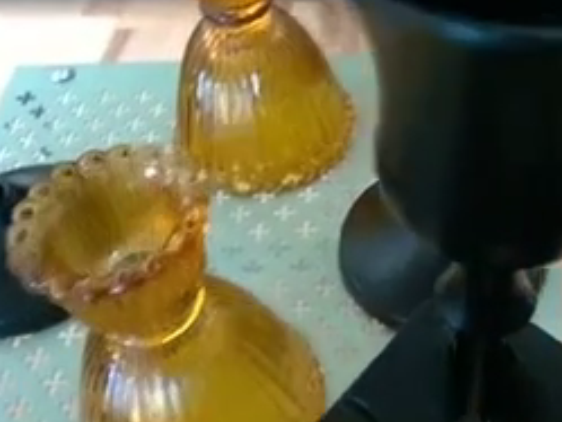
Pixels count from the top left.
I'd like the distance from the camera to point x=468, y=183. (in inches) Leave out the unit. 3.0
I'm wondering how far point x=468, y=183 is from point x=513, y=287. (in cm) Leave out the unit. 1.9
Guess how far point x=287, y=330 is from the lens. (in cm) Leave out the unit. 19.0
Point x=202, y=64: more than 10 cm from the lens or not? Yes
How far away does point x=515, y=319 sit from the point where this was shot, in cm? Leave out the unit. 9.0
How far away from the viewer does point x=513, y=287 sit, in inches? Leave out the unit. 3.4
